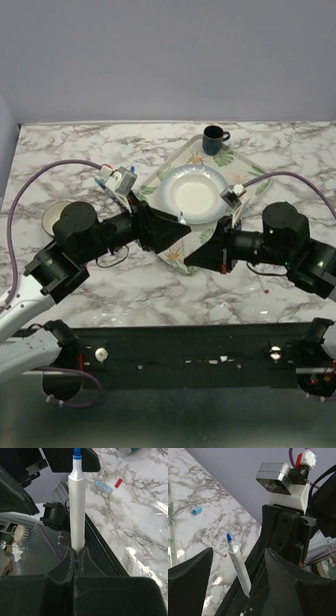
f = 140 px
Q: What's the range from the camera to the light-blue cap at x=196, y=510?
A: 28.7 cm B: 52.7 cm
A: B
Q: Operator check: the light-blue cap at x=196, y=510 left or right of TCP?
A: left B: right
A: A
